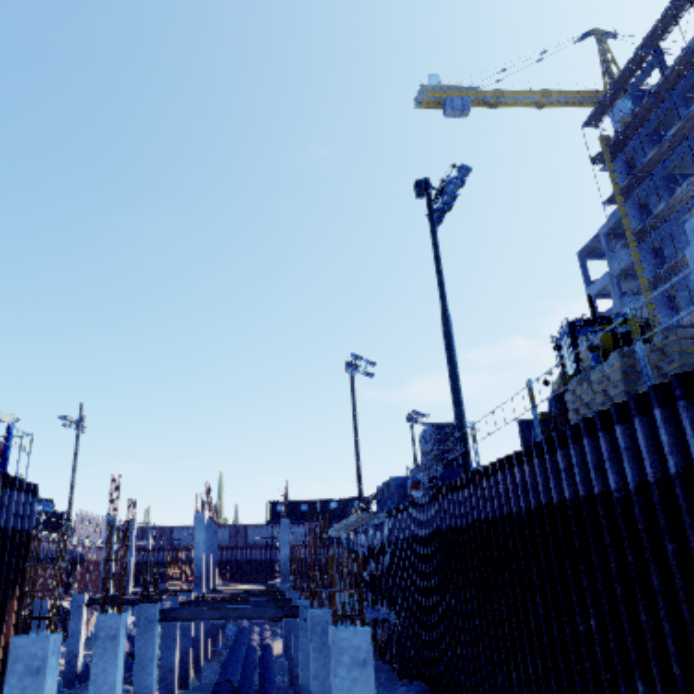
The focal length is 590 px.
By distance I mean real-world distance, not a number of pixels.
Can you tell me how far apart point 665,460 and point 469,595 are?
30.7 feet

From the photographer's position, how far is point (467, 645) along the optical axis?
17185mm

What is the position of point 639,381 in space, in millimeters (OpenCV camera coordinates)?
(5018, 567, 11148)

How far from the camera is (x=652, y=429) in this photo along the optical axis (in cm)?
918

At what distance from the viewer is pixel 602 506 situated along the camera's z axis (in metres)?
10.3

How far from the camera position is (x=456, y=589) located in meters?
17.7

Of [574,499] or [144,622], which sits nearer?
[574,499]

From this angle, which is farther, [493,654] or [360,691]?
[493,654]

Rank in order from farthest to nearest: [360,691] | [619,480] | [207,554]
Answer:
[207,554] > [619,480] > [360,691]

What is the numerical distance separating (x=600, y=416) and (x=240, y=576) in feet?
185

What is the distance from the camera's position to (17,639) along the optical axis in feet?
28.9

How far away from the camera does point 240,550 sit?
199ft

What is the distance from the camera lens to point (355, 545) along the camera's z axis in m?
36.5

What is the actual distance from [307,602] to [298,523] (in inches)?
1870

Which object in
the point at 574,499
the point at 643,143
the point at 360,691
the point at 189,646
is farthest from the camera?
the point at 643,143

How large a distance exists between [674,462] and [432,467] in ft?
49.4

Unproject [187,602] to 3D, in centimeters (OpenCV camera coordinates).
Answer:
(-644, 1000, 2304)

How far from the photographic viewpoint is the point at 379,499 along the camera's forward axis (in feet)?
107

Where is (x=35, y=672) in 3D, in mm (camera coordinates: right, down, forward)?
(-4790, 4957, 8699)

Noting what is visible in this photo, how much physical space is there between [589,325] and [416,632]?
510 inches

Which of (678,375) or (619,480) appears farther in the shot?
(619,480)

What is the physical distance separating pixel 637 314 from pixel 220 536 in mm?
45258

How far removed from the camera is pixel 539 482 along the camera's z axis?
1246cm
